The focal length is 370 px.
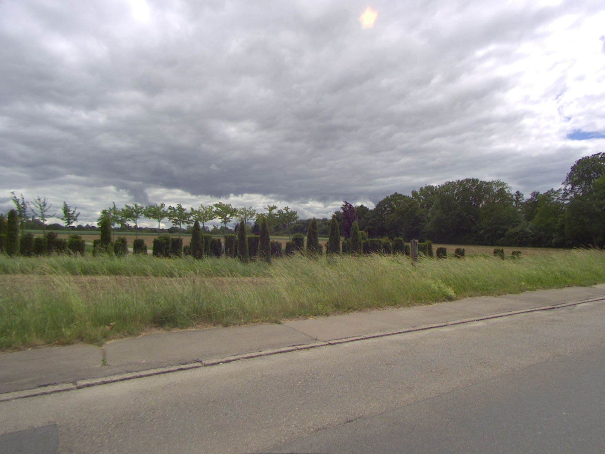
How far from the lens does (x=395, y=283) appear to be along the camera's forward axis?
927 cm

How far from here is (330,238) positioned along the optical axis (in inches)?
779

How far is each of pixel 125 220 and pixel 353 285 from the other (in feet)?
76.8

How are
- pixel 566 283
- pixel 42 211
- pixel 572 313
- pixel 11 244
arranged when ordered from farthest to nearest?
1. pixel 42 211
2. pixel 11 244
3. pixel 566 283
4. pixel 572 313

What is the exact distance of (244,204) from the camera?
2750 centimetres

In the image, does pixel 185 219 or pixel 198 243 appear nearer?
pixel 198 243

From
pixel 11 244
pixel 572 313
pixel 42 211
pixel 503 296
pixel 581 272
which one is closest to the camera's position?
pixel 572 313

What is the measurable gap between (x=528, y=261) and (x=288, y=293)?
10501 mm

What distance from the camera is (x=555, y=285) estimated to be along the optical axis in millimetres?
12250

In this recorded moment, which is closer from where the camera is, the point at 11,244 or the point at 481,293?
the point at 481,293

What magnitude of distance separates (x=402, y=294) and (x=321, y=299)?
7.63 ft

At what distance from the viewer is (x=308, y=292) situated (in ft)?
26.4

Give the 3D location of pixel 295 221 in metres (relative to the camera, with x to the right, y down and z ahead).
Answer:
(-0.55, -0.41, 28.51)

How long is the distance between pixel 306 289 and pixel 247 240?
13.2 m

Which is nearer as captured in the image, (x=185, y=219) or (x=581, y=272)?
(x=581, y=272)

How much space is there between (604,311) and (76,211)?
29.8 metres

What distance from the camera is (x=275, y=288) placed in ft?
26.0

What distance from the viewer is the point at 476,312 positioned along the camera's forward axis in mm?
7783

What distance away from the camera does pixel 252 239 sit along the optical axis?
21045mm

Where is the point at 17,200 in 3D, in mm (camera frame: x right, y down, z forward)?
(-20712, -1871, 26374)

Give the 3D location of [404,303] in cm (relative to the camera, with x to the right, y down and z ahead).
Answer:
(236, 171, 869)

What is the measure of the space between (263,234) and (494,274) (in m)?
11.2

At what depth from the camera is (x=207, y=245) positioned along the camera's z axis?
69.2ft
